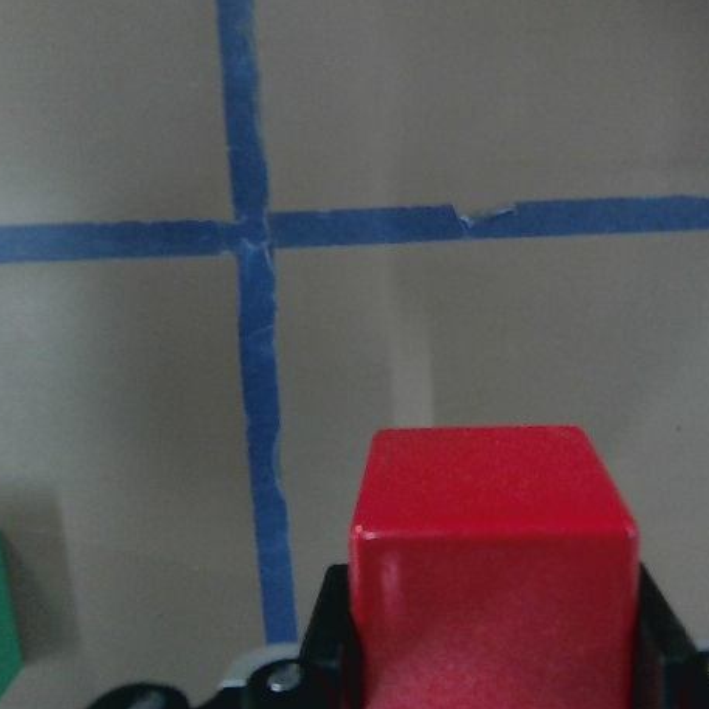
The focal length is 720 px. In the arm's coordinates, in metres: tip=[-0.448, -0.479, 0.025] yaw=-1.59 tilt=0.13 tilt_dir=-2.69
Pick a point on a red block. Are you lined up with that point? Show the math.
Red block: at (495, 543)
Where the gripper would land: (482, 602)
Error right in the image ≈ -0.001 m
Error up in the image ≈ 0.031 m
Image right, in the arm's axes = (cos(yaw), sin(yaw)) = (cos(-1.59), sin(-1.59)) = (-0.019, -1.000)
Image up, in the arm's axes = (-sin(yaw), cos(yaw)) = (1.000, -0.019)
Move = error right × image right + error up × image up = -0.001 × (-0.019, -1.000) + 0.031 × (1.000, -0.019) = (0.031, 0.000) m
Target = tip + move = (-0.448, -0.479) + (0.031, 0.000) = (-0.417, -0.479) m
Distance to move = √(0.031² + 0.000²) = 0.031 m
Lined up (within 0.02 m)? 0.031 ≥ 0.02, so no
